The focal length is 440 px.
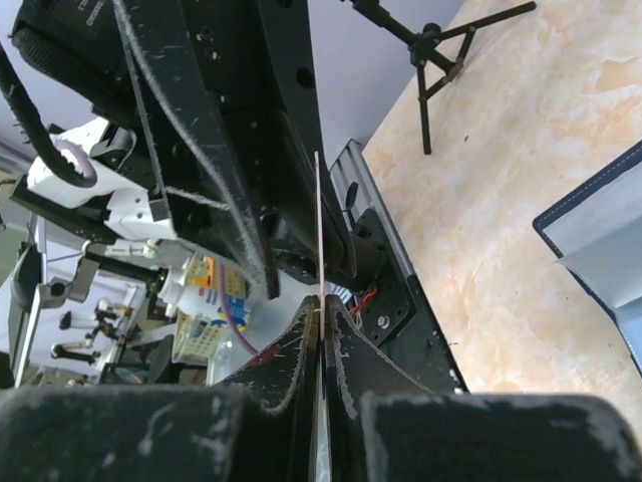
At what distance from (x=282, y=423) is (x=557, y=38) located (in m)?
0.471

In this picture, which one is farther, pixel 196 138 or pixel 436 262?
pixel 436 262

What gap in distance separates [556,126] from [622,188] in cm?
14.6

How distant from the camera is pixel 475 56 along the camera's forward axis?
50.8 centimetres

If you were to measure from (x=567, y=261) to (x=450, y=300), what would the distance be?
0.159 metres

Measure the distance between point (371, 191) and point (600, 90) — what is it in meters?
0.317

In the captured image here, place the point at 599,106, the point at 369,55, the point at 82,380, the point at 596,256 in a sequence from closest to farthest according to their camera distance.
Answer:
the point at 596,256, the point at 599,106, the point at 369,55, the point at 82,380

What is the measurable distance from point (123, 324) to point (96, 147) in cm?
286.6

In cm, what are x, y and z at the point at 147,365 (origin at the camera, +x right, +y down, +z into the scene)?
(-113.7, 81.5, 287.4)

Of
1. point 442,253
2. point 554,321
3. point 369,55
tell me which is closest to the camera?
point 554,321

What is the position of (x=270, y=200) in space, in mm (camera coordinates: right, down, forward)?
(-19, -15, 165)

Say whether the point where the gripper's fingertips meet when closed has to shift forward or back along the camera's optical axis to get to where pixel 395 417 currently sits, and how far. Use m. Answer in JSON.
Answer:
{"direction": "back", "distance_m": 0.117}

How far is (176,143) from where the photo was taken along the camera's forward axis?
18.2 cm

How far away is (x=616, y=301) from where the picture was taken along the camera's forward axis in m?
0.251

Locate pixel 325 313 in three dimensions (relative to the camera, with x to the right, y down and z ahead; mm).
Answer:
(1, 21, 123)

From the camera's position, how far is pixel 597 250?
0.763ft

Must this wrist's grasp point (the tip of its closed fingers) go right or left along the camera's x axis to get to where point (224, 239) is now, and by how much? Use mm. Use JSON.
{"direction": "left", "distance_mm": 42}

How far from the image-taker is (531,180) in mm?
364

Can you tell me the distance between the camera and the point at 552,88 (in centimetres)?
38.1

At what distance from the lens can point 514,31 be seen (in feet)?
1.515

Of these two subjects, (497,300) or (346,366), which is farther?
(497,300)

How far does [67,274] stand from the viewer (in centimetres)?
83.4

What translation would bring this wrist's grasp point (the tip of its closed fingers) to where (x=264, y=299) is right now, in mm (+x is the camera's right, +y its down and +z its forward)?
(-107, 89, 670)

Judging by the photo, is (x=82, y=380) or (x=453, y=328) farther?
(x=82, y=380)

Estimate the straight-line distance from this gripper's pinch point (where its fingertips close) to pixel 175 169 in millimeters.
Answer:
88

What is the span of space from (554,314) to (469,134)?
23.6 centimetres

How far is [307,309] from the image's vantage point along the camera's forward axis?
0.126 metres
